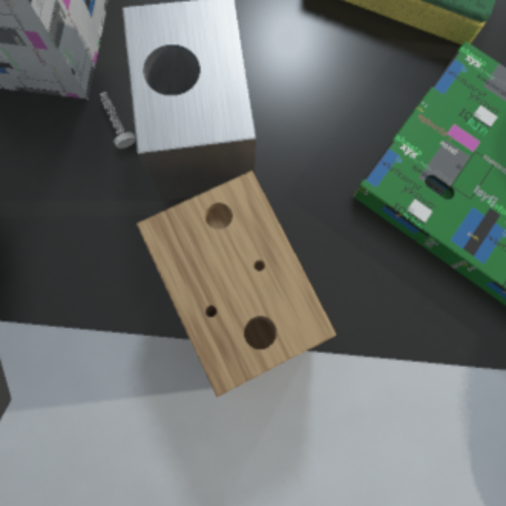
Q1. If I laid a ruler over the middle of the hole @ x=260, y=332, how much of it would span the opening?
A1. 1 cm

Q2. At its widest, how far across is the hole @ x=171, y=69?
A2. 2 cm

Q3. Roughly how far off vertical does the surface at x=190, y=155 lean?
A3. 0 deg

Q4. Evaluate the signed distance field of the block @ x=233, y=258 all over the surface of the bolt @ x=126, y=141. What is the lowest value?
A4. 6 cm

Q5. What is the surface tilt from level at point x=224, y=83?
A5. 0 deg

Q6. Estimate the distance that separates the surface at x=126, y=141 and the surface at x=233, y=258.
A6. 10 cm

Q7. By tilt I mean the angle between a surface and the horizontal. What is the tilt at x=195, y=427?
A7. 0 deg

